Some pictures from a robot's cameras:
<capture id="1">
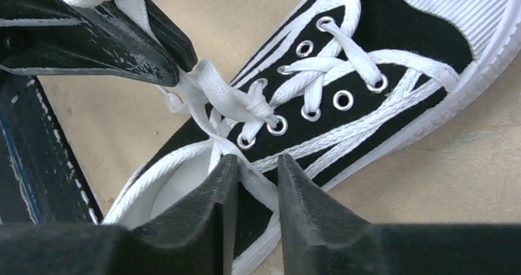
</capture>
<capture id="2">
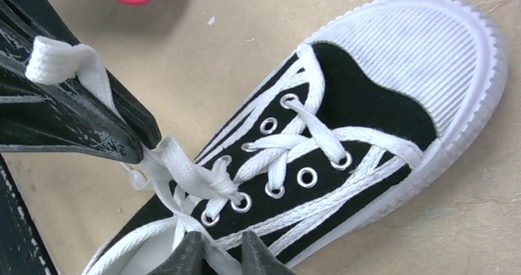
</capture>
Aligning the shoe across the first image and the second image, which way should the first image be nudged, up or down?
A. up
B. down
B
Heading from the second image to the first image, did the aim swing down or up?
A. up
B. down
B
